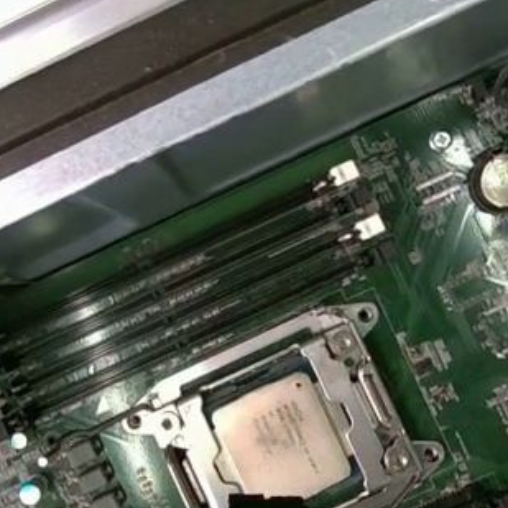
> Is the silver cpu too wide for gripper fingers that max out at 2 centimetres?
(A) No
(B) Yes
B
> Which horizontal direction in the frame leads the cpu cover at (362, 378) to the silver cpu?
(A) left
(B) right
A
